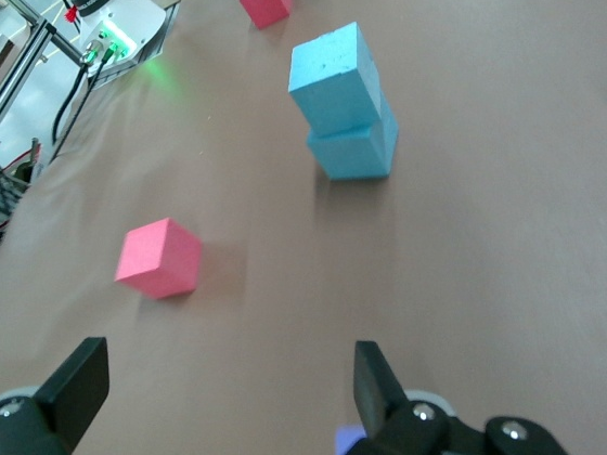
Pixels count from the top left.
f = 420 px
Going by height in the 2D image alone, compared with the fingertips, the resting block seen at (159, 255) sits higher.
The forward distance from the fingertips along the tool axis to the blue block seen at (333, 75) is 16.4 cm.
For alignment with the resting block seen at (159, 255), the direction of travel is left.
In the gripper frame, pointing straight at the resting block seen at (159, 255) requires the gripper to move down.
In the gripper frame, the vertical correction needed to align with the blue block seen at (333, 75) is 13.2 cm up.
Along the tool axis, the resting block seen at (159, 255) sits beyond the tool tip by 24.4 cm.
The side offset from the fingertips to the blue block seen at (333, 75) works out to 6.5 cm right.
